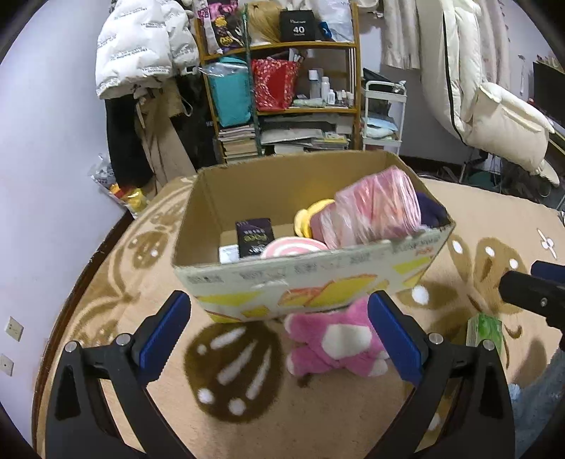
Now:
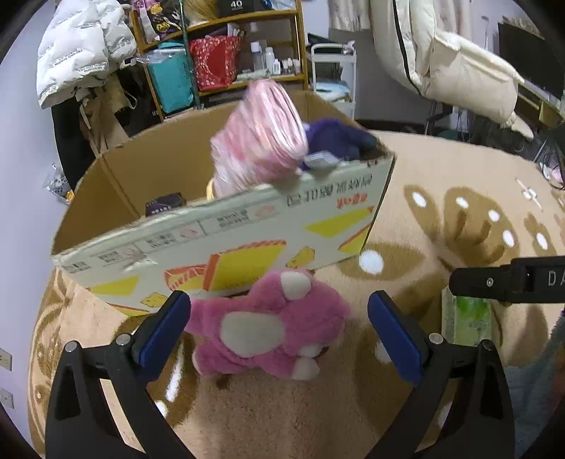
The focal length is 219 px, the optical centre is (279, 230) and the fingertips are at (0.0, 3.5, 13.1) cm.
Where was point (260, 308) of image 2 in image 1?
[358, 322]
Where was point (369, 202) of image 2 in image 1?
[432, 252]
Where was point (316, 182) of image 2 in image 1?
[411, 240]
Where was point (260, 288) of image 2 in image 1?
[358, 307]
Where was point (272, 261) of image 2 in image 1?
[360, 288]
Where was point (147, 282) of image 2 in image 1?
[264, 297]
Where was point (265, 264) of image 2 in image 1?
[355, 290]
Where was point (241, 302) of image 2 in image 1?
[342, 317]
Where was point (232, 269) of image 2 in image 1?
[332, 292]
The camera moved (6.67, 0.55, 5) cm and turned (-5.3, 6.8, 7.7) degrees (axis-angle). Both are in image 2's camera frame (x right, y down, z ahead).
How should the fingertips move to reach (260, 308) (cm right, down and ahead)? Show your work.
Same point in image 1: (358, 322)
Lens distortion: too large to triangulate
Estimated depth ≈ 12.9 cm
Right of the camera ≈ -1.1 cm
Down from the camera ≈ 4.8 cm
Offset = (right, down, depth) − fingertips = (-1.1, 4.8, 12.9) − (0.0, 3.5, 13.1) = (-1.1, 1.3, -0.2) cm
Would the fingertips close on that exact spot? maybe
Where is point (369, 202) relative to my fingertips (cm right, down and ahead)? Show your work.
Same point in image 1: (432, 252)
Lens distortion: too large to triangulate
Estimated depth ≈ 14.3 cm
Right of the camera ≈ 6.3 cm
Down from the camera ≈ -2.0 cm
Offset = (right, down, depth) − fingertips = (6.3, -2.0, 14.3) − (0.0, 3.5, 13.1) = (6.3, -5.5, 1.2) cm
Would the fingertips close on that exact spot? no
